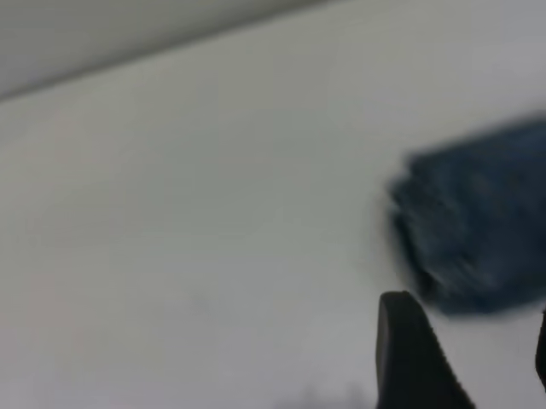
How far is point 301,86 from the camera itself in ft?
2.201

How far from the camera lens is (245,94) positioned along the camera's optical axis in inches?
26.76

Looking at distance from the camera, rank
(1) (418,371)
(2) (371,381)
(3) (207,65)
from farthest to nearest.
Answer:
(3) (207,65)
(2) (371,381)
(1) (418,371)

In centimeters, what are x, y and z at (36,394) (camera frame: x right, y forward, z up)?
(-25.1, 54.5, -19.1)

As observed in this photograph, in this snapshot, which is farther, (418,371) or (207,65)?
(207,65)

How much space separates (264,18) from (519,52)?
13.03 inches

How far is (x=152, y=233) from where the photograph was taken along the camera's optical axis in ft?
1.997

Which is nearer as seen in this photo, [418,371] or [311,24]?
[418,371]

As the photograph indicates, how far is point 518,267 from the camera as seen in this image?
1.658 ft

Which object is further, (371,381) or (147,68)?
(147,68)

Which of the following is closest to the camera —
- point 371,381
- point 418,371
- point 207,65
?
point 418,371

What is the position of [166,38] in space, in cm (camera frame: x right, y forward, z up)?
(-14.8, 69.2, 22.6)

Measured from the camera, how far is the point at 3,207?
655mm

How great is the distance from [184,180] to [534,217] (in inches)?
15.23

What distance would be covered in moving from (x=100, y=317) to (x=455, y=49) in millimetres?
527

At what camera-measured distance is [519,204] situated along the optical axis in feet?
1.722

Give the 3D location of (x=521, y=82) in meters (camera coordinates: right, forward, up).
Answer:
(0.284, 0.620, 0.151)

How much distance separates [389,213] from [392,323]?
479mm

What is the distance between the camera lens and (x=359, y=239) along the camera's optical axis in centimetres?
57.2

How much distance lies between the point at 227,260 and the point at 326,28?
1.141 ft

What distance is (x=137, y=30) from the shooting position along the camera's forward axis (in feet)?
2.183

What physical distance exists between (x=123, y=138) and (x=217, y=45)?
0.183m

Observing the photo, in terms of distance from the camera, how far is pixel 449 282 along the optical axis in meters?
0.509
